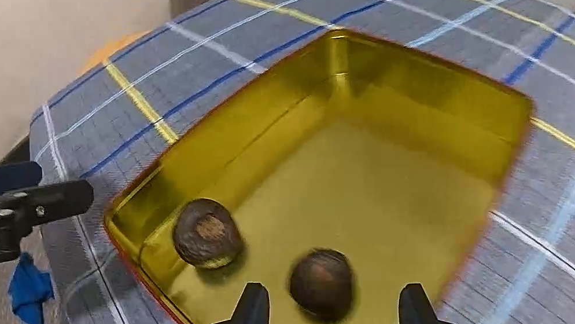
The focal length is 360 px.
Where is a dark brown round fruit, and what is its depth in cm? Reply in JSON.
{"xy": [207, 240], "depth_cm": 19.2}
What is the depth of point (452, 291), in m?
0.188
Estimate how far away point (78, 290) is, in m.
0.201
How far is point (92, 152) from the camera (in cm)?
28.7
